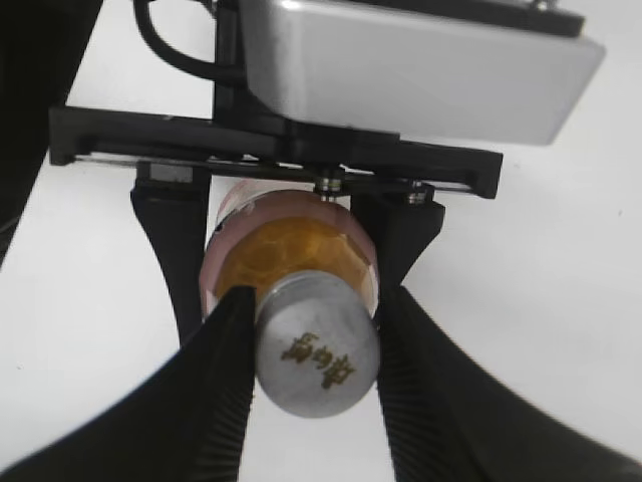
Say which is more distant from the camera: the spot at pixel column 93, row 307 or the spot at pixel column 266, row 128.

spot at pixel column 93, row 307

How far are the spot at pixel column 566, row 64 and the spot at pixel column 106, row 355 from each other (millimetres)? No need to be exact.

307

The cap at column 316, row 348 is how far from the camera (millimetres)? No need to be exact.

111

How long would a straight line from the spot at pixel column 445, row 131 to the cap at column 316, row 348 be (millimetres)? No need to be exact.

56

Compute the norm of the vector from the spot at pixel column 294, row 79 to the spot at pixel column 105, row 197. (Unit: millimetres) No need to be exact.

247

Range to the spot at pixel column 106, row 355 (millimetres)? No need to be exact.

315

